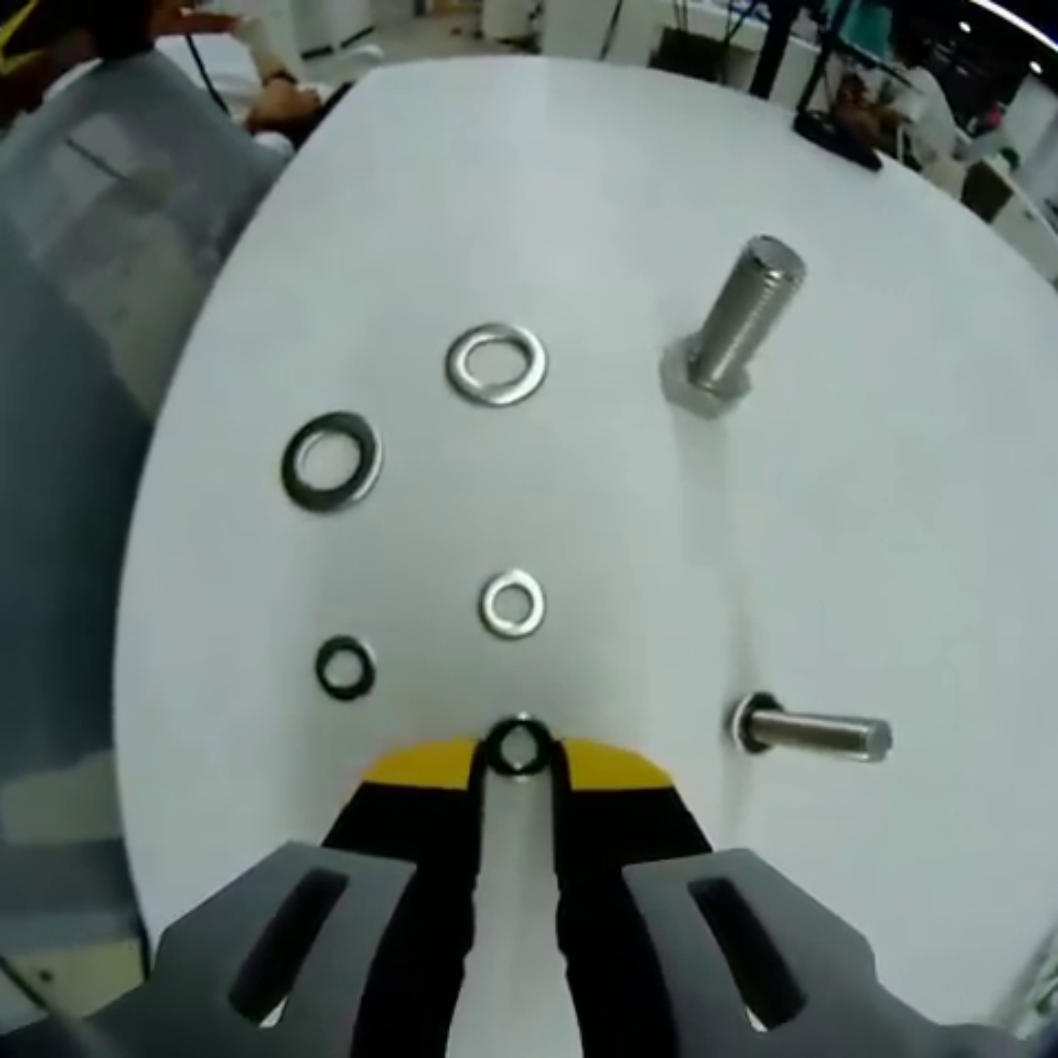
Question: Suppose the picture is spun 180°: on which side of the small washer seen at (499, 395) does the large silver bolt seen at (704, 364) land, right or left? Return JSON.
Answer: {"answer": "left"}

Question: Would the small washer seen at (499, 395) have to move rightward in the image to sit directly above or below the large silver bolt seen at (704, 364)? Return JSON.
Answer: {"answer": "yes"}

